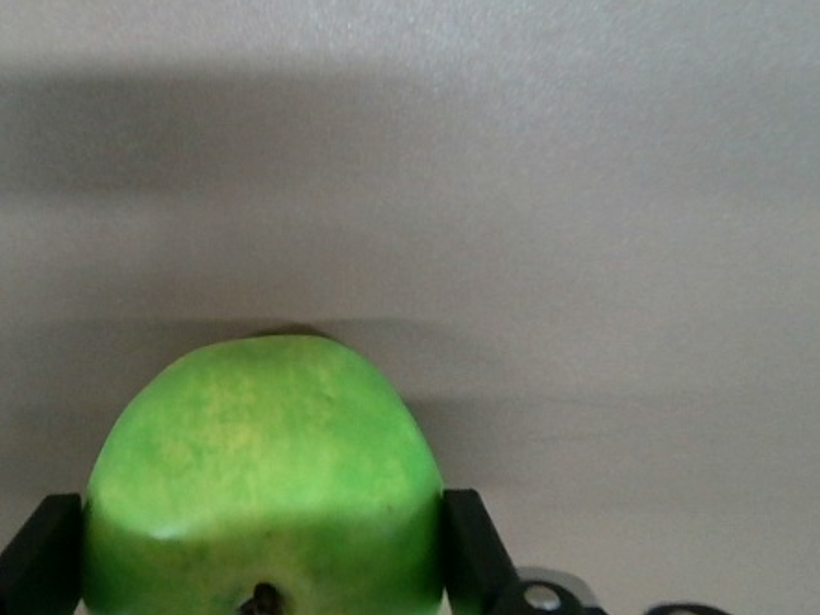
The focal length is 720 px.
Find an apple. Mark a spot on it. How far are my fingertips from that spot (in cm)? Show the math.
Where the fingertips would meet: pixel (262, 513), depth: about 16.4 cm
Apple: pixel (261, 519), depth: about 12.6 cm
Ahead = object depth - fingertip depth = 12.6 - 16.4 = -3.8 cm
Right of the fingertips: about 0.2 cm
Down from the fingertips: about -1.3 cm
Straight-line distance = sqrt(ahead^2 + right^2 + down^2) = sqrt((-3.8)^2 + 0.2^2 + (-1.3)^2) = 4.0 cm
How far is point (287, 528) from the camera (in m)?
0.126
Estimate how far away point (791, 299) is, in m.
0.178
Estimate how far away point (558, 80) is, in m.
0.165
